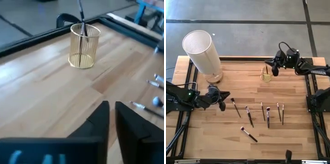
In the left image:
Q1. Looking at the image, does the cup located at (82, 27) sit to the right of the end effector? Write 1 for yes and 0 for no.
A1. 0

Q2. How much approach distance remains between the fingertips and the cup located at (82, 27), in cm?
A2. about 31.5 cm

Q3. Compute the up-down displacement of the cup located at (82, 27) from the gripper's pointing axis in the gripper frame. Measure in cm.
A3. 6.1 cm up

